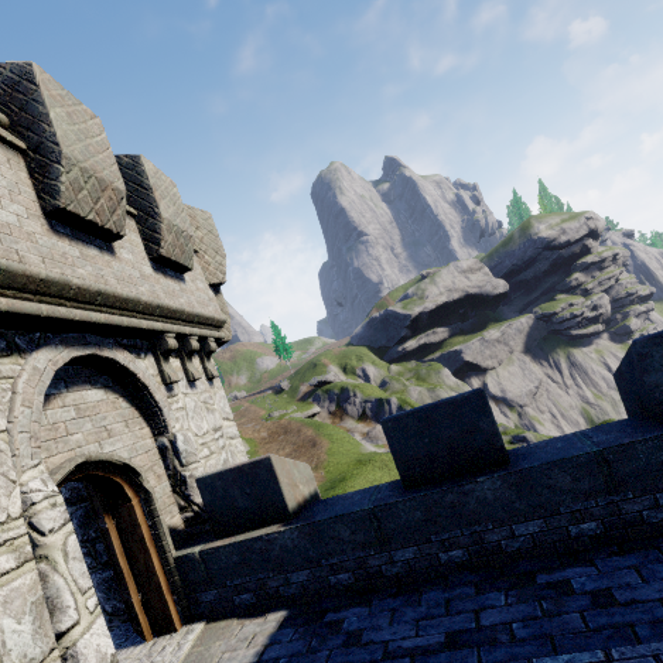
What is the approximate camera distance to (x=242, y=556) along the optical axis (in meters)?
6.09

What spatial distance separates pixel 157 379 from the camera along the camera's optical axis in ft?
25.0

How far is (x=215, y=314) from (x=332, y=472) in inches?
1198

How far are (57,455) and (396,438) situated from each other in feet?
13.8

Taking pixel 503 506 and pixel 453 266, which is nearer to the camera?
pixel 503 506

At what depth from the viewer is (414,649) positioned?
4.23 m

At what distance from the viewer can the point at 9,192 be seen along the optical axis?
16.4ft

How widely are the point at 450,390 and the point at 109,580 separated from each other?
6064cm

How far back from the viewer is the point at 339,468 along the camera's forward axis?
3867 centimetres

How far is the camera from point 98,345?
617 cm

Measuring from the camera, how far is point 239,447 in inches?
397

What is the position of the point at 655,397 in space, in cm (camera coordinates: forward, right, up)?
(508, 358, -76)

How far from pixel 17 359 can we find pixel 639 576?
22.0ft

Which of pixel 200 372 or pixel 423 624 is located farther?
pixel 200 372

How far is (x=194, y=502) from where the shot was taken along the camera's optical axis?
7145 millimetres

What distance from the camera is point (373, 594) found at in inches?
216

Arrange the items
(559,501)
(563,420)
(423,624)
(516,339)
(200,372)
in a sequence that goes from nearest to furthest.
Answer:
(423,624)
(559,501)
(200,372)
(563,420)
(516,339)

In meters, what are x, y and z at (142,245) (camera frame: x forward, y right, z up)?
(7.88, -3.29, 1.46)

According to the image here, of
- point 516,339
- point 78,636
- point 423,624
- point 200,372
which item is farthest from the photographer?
point 516,339

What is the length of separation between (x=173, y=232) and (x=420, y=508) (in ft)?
20.7

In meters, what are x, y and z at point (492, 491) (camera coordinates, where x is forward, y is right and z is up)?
(5.24, 1.89, -1.89)

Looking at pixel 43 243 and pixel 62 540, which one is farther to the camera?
pixel 43 243

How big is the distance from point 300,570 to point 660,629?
3956 mm
